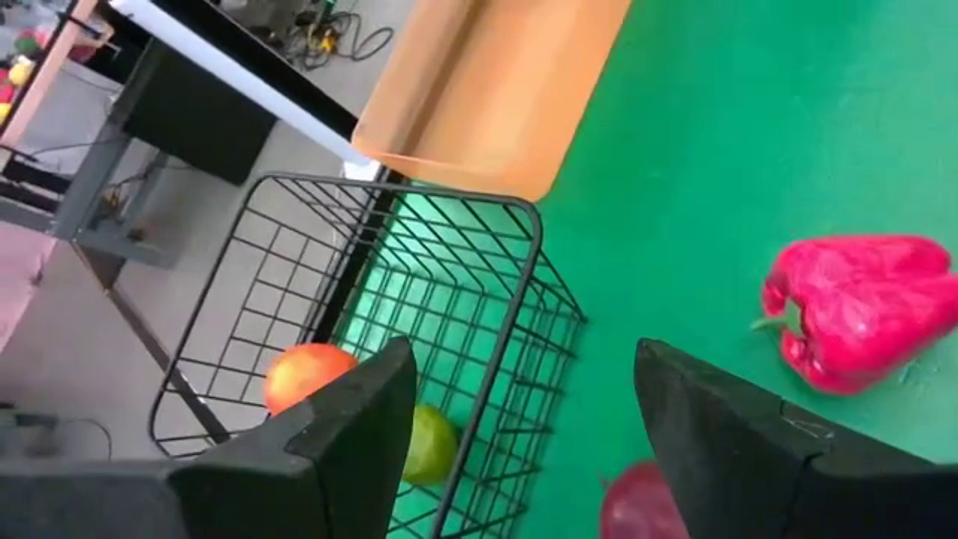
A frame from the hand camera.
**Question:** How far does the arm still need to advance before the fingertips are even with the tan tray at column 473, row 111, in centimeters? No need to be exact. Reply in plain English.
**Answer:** 39 cm ahead.

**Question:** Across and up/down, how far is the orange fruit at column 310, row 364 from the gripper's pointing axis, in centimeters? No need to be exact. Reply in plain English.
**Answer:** To line the gripper up with the orange fruit at column 310, row 364 in its own frame, it should move 14 cm to the left and 14 cm down.

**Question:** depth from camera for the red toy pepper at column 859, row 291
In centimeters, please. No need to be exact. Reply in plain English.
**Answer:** That's 20 cm.

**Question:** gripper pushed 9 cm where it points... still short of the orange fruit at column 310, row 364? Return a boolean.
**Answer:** true

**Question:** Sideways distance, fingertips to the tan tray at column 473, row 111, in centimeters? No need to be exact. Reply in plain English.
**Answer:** Roughly 2 cm to the left for the tan tray at column 473, row 111.

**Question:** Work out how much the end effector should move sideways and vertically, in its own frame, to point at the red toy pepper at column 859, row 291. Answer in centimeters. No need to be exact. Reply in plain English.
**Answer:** The alignment correction needed for the red toy pepper at column 859, row 291 in the end effector's frame is 15 cm to the right and 2 cm down.

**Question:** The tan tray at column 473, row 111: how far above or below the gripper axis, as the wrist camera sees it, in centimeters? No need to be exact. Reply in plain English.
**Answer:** Around 4 cm up, I think.

